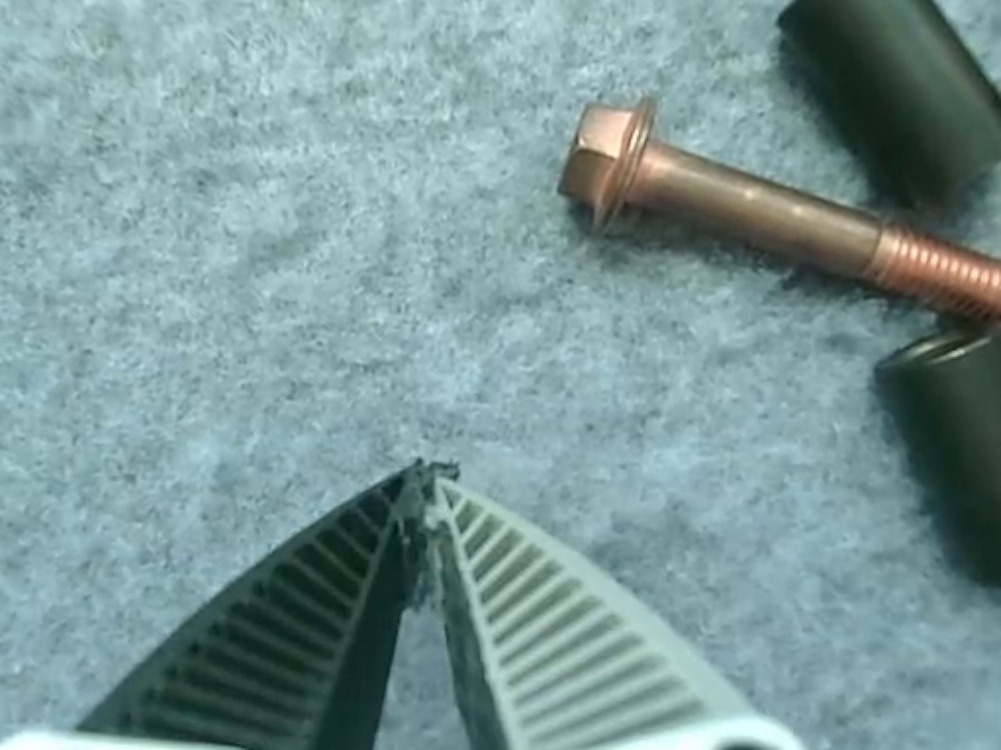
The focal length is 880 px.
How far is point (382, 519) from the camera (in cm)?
12.2
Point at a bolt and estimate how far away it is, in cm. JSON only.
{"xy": [794, 228], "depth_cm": 13.2}
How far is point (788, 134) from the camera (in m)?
0.138
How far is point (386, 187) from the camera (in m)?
0.145
